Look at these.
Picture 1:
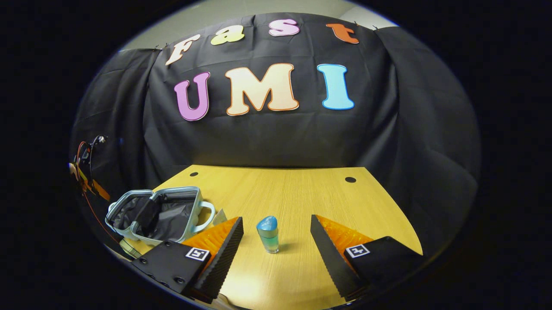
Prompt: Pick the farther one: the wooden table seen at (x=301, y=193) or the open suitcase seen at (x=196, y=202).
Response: the wooden table

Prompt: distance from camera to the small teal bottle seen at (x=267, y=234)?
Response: 8.8 in

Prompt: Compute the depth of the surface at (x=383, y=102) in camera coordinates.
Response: 21.5 in

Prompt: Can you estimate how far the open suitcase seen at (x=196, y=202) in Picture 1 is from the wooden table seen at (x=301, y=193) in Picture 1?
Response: 15.2 in

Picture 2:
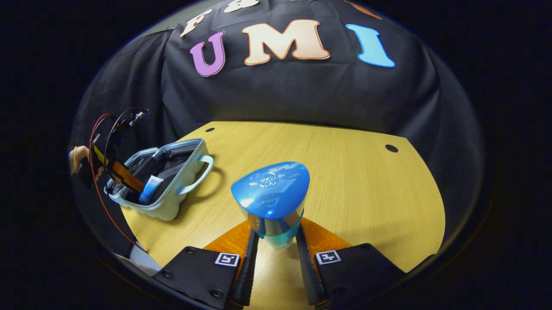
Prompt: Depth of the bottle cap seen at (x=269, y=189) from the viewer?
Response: 2.8 in

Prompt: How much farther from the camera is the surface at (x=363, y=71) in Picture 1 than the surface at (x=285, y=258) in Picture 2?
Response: 13.0 in

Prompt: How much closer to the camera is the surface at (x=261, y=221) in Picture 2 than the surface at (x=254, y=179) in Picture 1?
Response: 22.8 in

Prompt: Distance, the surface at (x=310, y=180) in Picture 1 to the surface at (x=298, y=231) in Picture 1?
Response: 12.6 in

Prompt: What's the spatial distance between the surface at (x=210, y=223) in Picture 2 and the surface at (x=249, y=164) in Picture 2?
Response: 8.8 in

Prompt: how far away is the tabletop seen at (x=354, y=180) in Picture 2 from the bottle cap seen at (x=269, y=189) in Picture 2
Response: 11.8 in

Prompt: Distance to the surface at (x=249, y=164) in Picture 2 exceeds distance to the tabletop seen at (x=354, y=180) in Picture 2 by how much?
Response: 4.1 in

